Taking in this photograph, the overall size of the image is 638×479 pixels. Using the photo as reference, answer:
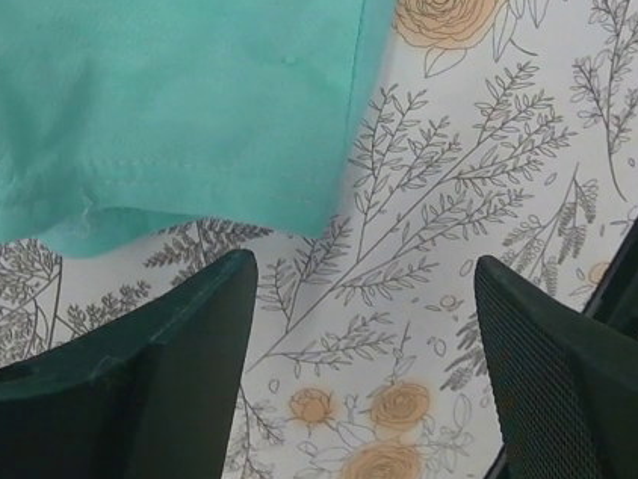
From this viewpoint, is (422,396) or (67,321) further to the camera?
(422,396)

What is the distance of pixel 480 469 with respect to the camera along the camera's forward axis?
0.29m

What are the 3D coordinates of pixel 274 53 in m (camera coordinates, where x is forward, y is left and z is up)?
(0.172, 0.013, 0.055)

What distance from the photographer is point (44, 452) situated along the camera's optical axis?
0.193ft

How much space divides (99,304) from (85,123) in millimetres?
78

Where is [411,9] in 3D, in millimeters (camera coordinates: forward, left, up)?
(181, -29, 73)

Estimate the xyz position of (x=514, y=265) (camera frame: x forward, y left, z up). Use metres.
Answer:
(0.235, -0.079, -0.010)

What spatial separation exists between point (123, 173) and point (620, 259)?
0.647ft

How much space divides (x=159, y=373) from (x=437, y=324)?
0.17 m

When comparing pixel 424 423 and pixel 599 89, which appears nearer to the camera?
pixel 599 89

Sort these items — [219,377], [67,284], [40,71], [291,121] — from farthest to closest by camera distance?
[67,284] > [291,121] > [40,71] > [219,377]

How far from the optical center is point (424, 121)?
7.86 inches

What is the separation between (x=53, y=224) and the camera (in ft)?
0.53

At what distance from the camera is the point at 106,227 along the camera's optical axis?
0.19 metres

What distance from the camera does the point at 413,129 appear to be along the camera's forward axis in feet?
0.66

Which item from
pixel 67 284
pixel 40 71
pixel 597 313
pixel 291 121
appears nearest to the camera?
pixel 40 71

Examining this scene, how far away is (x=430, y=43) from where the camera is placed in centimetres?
18.6

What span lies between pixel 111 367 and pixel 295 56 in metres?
0.12

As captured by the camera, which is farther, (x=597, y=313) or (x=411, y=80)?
(x=597, y=313)

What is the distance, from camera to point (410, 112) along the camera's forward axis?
0.648 feet

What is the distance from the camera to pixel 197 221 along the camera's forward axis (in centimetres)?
20.8

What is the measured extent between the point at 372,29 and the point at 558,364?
126 mm

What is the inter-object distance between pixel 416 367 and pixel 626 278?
0.10 m
